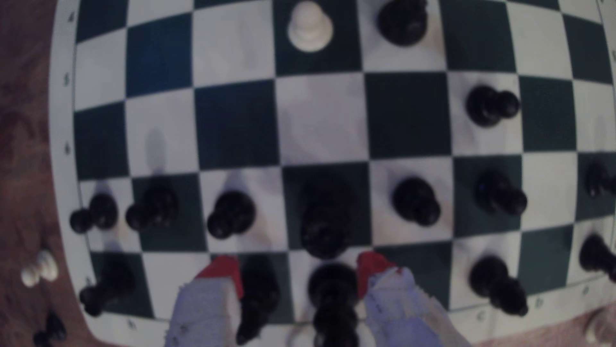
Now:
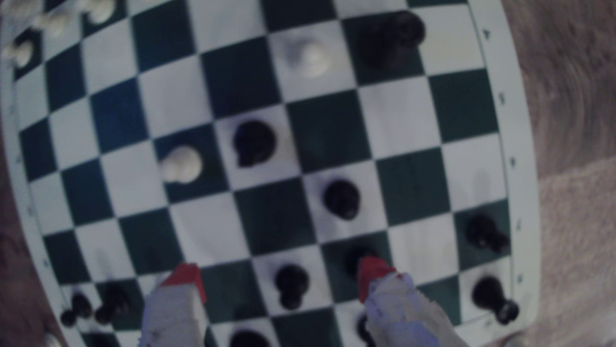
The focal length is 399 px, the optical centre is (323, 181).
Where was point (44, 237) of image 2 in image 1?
[76, 114]
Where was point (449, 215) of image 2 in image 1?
[575, 154]
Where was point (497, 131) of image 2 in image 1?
[611, 83]
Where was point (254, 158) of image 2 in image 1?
[406, 30]
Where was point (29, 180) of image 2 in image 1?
[78, 43]
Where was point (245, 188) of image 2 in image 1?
[378, 73]
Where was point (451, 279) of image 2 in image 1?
[566, 228]
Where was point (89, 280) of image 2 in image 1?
[124, 174]
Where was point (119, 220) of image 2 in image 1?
[196, 92]
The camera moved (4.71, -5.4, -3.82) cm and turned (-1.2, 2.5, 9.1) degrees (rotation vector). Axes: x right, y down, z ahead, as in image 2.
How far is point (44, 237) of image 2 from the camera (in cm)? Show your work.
Match in image 1: (76, 114)
Lens distortion: too large to triangulate
Estimated depth ≈ 19.4 cm
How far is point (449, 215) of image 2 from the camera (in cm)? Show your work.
Match in image 1: (575, 154)
Lens distortion: too large to triangulate
Estimated depth ≈ 20.1 cm
